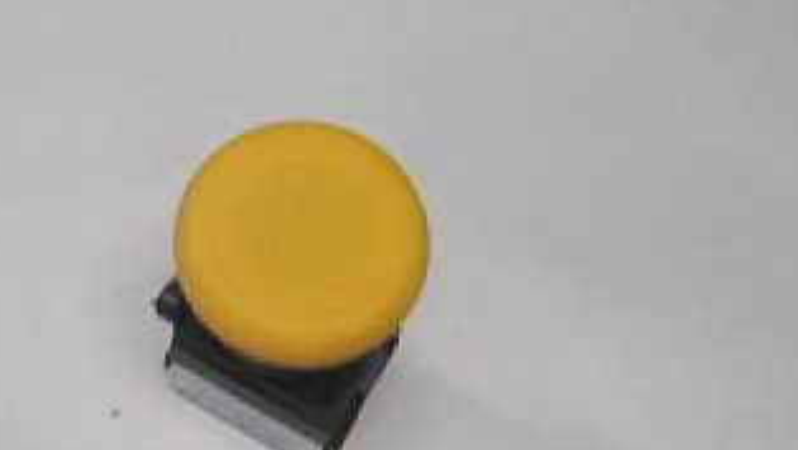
**Question:** What's the grasp width for the yellow button at column 301, row 227? Tell me briefly.
**Answer:** The width of the yellow button at column 301, row 227 is 37 mm.

